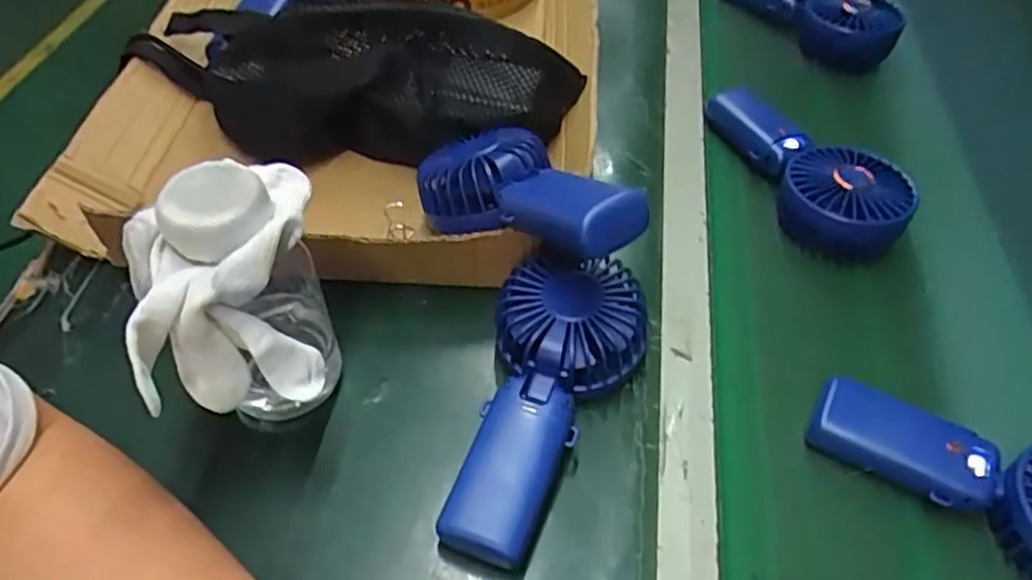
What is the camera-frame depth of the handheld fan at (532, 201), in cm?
40.5
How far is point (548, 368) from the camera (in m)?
0.35
